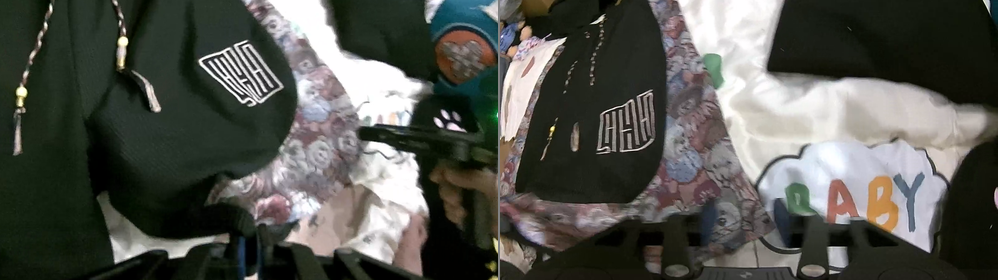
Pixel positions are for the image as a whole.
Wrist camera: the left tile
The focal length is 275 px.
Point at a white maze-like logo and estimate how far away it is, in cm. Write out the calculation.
Location: (240, 74)
Endpoints: (222, 49), (263, 103)
Size in the image = √((263 - 222)² + (103 - 49)²) = 68 px
Physical size ≈ 7.5 cm
Depth = focal length × physical size / size in the image = 275 × 7.5 / 68 = 30.3 cm
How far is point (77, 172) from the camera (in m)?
0.210
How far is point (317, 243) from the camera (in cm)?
30.9
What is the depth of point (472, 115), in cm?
40.8
